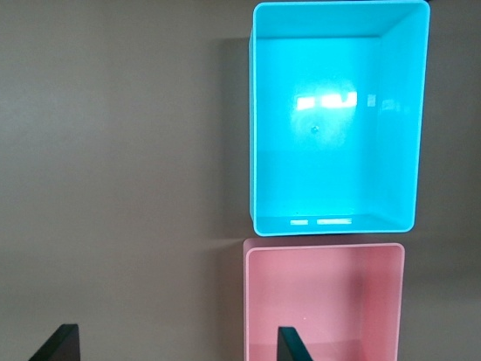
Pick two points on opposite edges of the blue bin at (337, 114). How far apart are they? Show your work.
Actual size ~ 24.4 cm
Opposite edges: (250, 118), (422, 118)
Apparent size = 422 - 250 = 172 px
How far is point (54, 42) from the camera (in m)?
0.545
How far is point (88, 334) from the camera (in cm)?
61.8
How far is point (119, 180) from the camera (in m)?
0.579
